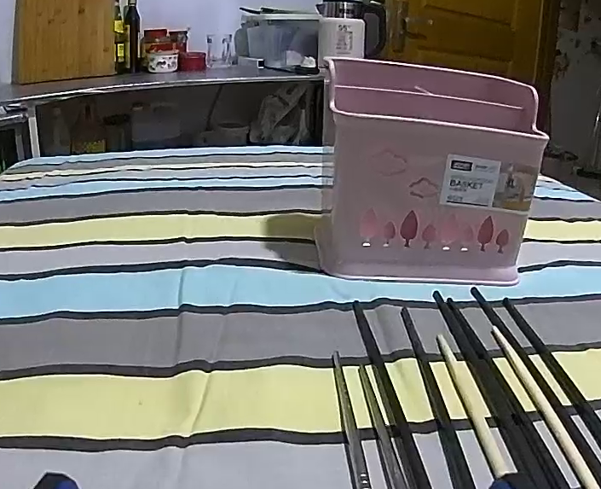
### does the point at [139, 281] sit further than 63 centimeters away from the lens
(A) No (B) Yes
A

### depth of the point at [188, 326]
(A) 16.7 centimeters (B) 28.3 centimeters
B

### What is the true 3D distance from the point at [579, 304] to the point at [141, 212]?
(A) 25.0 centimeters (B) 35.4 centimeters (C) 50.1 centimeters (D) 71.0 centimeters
B

